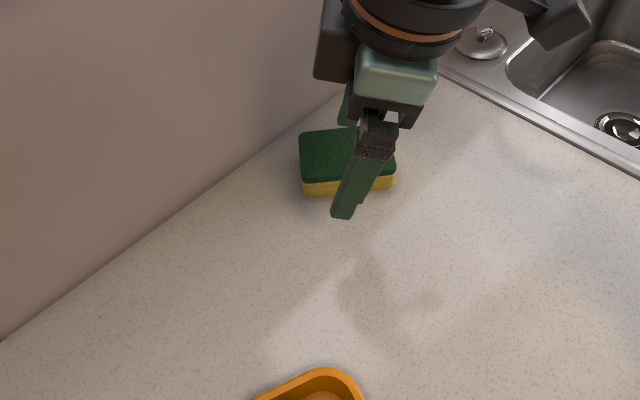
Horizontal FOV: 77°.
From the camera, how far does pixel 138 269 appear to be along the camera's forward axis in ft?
1.257

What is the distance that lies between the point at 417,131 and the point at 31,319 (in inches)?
16.83

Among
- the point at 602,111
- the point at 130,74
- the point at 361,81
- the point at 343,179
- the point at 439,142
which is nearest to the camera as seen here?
the point at 361,81

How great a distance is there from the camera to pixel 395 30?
0.598 feet

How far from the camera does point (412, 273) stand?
0.363 meters

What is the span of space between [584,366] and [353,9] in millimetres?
314

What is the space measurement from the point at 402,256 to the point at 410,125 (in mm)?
177

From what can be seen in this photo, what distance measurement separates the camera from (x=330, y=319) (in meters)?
0.344

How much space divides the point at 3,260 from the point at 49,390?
4.43 inches

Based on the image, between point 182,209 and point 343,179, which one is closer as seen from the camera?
point 343,179

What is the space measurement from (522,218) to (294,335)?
24.2cm

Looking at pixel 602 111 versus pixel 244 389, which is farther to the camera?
pixel 602 111

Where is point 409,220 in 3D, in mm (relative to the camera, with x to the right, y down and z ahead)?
(88, 20, 393)

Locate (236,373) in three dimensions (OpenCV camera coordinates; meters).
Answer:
(-0.068, 0.141, 0.325)

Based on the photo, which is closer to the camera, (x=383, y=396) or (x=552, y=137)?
(x=383, y=396)

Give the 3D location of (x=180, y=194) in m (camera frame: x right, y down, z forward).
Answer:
(-0.142, -0.006, 0.407)

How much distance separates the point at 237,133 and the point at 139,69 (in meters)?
0.129

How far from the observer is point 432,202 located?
0.403 metres

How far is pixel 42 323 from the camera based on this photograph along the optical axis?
359 mm

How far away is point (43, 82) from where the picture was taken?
25.8 centimetres

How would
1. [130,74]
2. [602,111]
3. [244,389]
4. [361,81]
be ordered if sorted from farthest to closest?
[602,111] → [244,389] → [130,74] → [361,81]

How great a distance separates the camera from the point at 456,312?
0.341 meters

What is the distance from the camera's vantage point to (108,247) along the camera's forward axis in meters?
0.380
